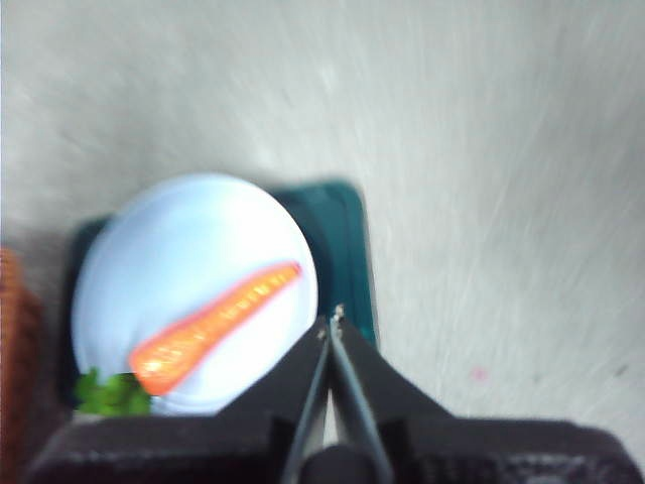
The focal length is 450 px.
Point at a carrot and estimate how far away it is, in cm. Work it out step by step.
Location: (166, 357)
Opposite edges: (139, 380), (274, 265)
Apparent size = √((274 − 139)² + (380 − 265)²) = 177 px
Physical size ≈ 12.6 cm
Depth = focal length × physical size / apparent size = 450 × 12.6 / 177 = 32.0 cm
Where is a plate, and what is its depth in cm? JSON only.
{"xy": [198, 232], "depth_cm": 38.6}
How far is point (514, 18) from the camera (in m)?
0.393
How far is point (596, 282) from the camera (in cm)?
32.3
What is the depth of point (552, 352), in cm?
31.7
